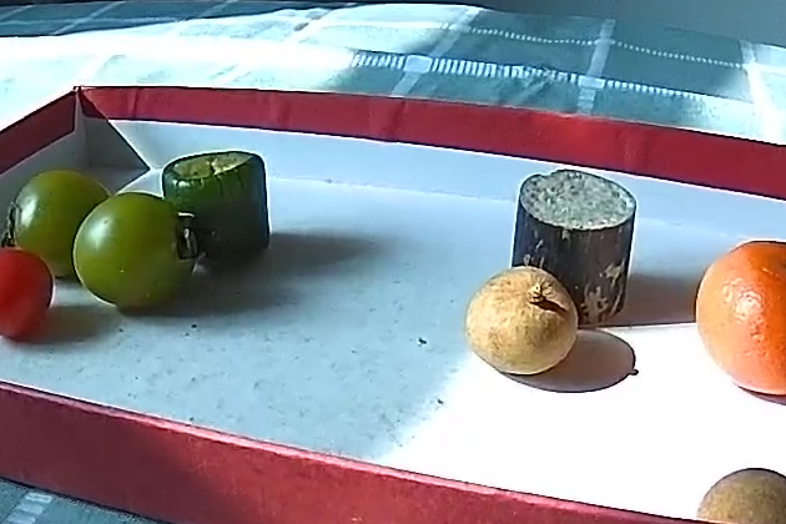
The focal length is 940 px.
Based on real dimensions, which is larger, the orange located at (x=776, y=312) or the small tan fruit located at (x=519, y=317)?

the orange

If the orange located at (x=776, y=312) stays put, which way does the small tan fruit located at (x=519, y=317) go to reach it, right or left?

right

